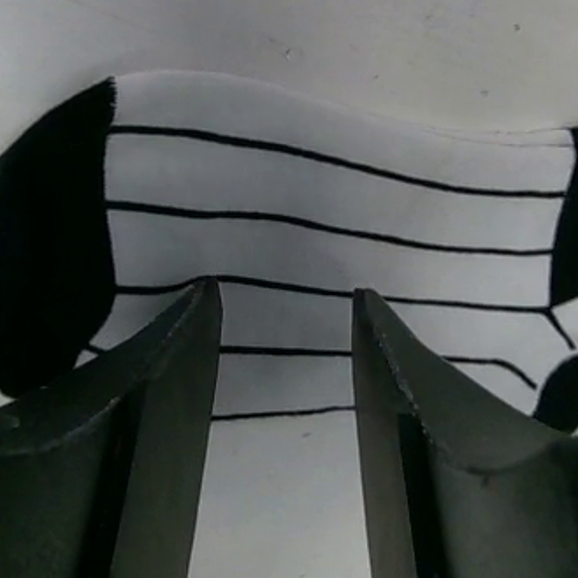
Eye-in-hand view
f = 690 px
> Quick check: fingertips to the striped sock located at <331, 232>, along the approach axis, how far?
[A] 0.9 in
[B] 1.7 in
[A] 0.9 in
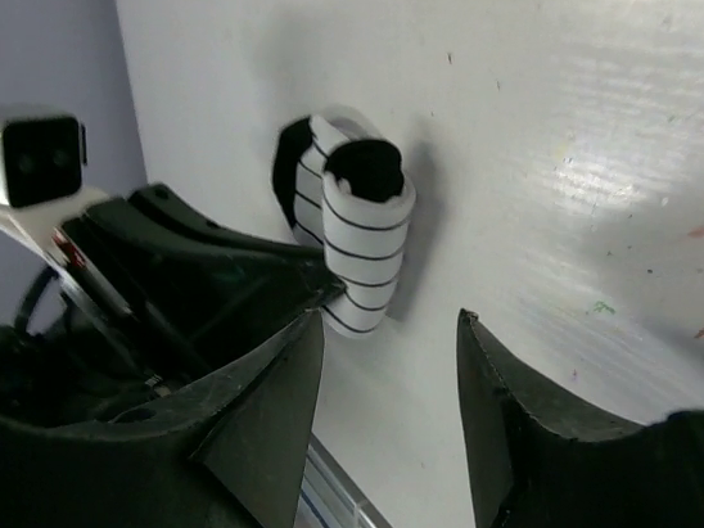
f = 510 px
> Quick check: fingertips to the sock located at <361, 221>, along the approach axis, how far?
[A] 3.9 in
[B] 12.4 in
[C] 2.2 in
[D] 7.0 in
[C] 2.2 in
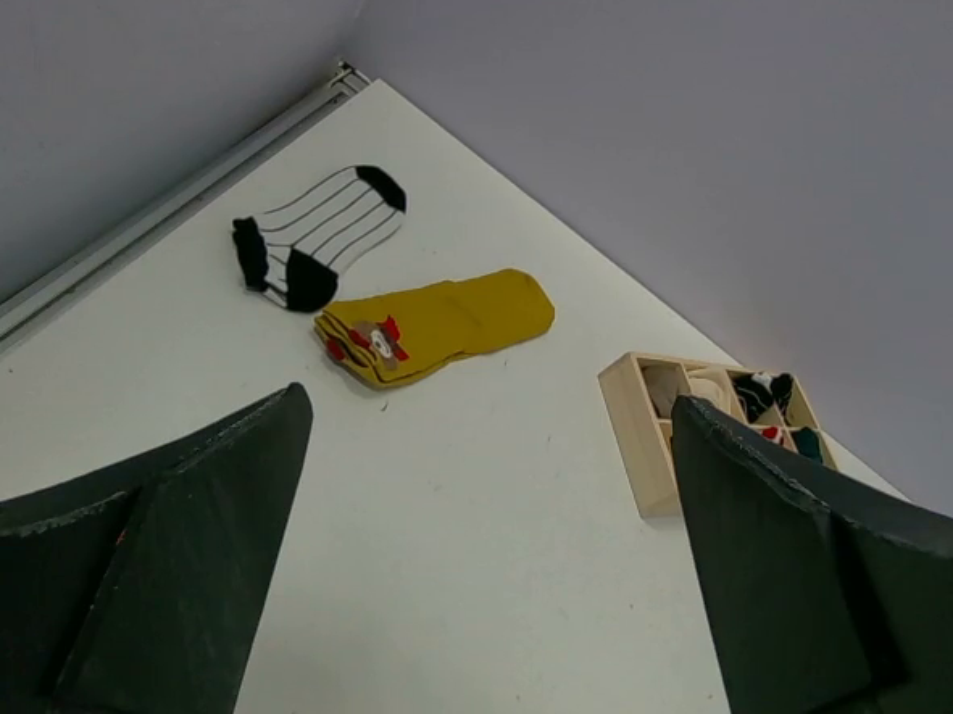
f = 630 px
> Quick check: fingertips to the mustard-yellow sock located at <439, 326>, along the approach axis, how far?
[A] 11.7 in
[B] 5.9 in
[A] 11.7 in
